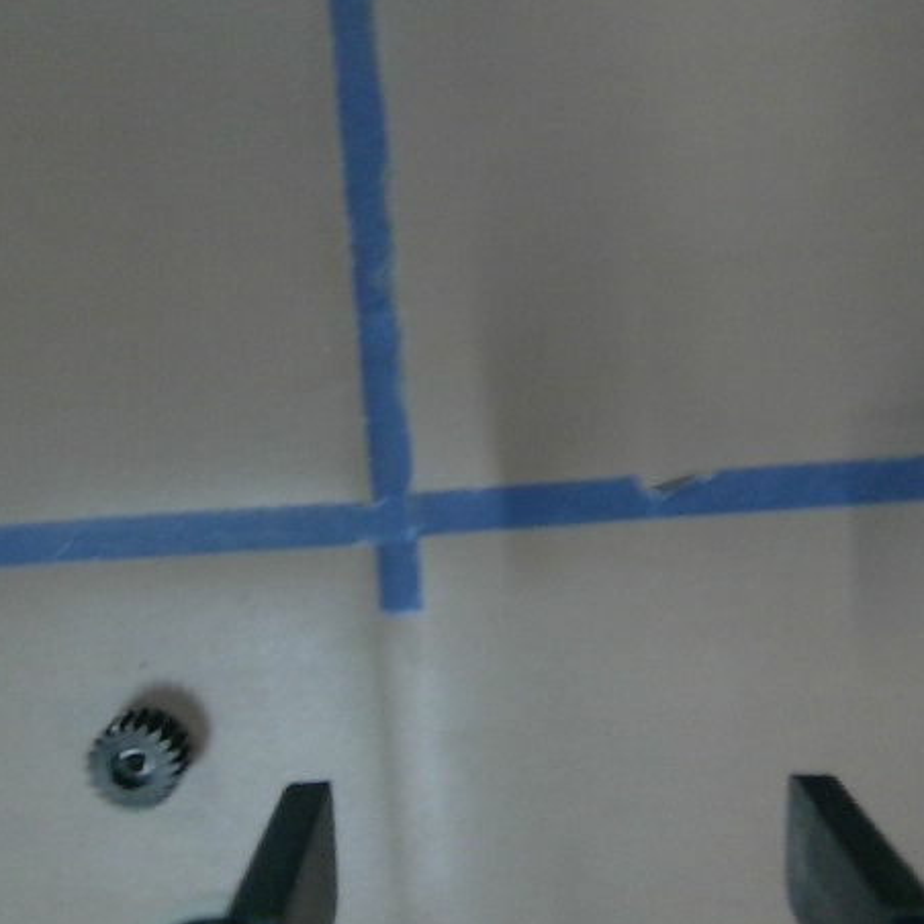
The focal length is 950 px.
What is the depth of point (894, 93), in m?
0.192
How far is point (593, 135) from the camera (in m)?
0.198
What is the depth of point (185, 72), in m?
0.201
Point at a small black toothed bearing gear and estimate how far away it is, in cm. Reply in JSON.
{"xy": [140, 755], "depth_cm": 22.7}
